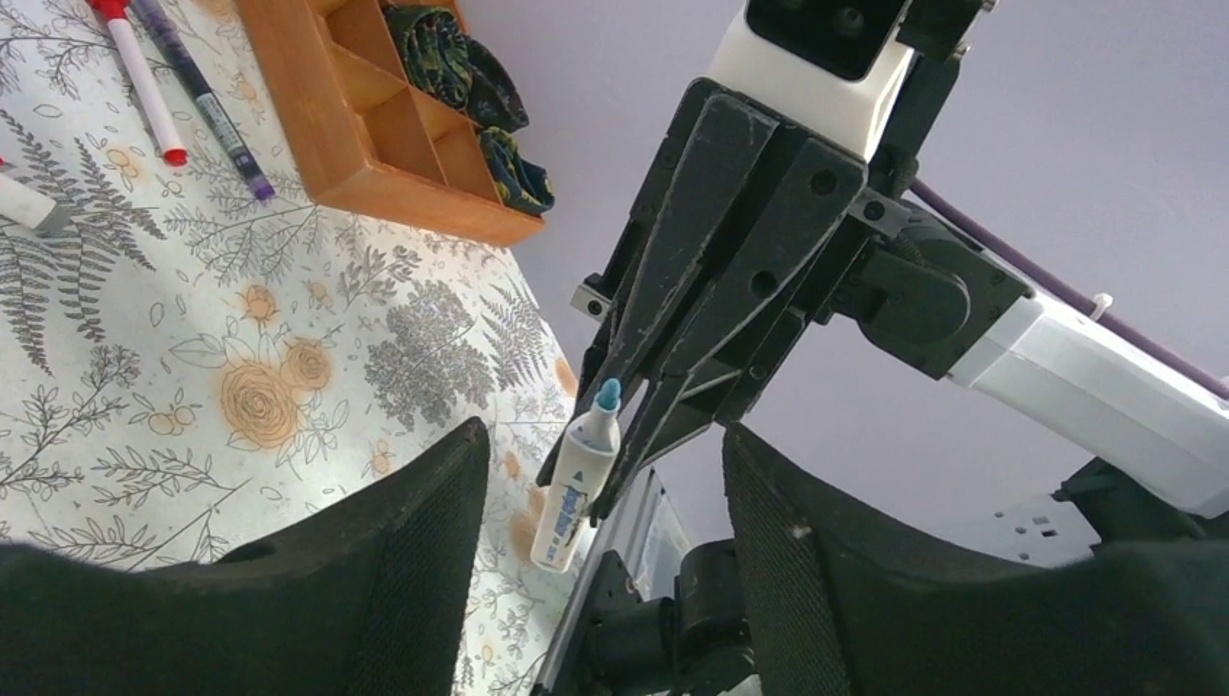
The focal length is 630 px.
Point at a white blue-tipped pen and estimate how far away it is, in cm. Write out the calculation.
Pixel: (590, 435)
Opposite edges: (555, 465), (604, 483)
Span in the image = sqrt((604 - 555)^2 + (483 - 465)^2) = 52 px
Actual span: about 1.3 cm
Distance = focal length * actual span / span in the image = 630 * 1.3 / 52 = 15.8 cm
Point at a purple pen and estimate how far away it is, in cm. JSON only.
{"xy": [190, 76], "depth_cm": 32.4}
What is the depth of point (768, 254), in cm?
17.9
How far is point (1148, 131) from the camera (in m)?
0.559
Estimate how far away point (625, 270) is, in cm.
23.7
